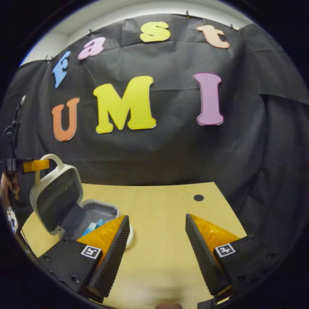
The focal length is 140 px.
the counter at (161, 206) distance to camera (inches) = 23.6
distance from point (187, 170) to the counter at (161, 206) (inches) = 11.1
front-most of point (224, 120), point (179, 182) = point (224, 120)
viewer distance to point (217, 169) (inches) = 29.4
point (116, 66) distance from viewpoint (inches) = 24.8
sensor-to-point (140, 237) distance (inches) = 16.4
